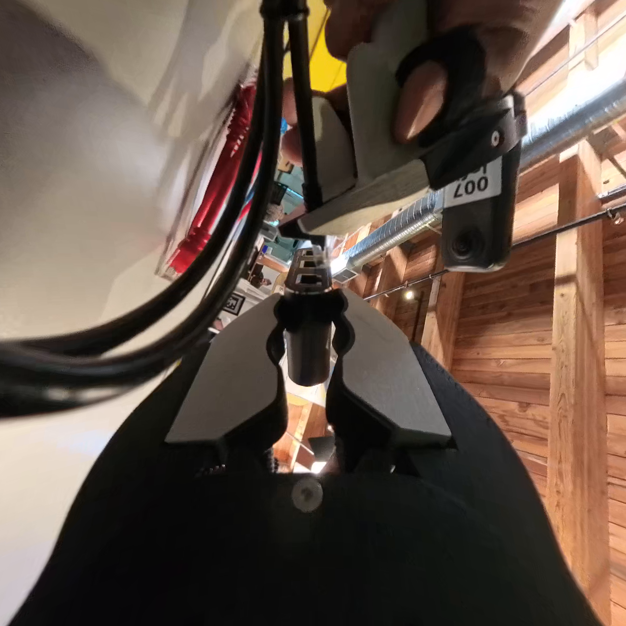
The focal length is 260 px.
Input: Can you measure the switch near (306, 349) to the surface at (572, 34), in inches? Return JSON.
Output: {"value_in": 204.2}
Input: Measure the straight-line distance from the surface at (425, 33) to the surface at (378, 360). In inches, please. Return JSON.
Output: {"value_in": 5.5}
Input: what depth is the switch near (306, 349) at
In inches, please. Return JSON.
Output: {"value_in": 4.9}
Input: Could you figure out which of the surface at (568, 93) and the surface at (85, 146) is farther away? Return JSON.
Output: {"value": "surface at (568, 93)"}
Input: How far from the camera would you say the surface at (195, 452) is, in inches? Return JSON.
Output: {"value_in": 2.4}
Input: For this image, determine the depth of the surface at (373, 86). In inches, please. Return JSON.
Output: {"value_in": 4.0}
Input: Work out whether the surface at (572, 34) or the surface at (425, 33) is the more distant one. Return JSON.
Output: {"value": "surface at (572, 34)"}
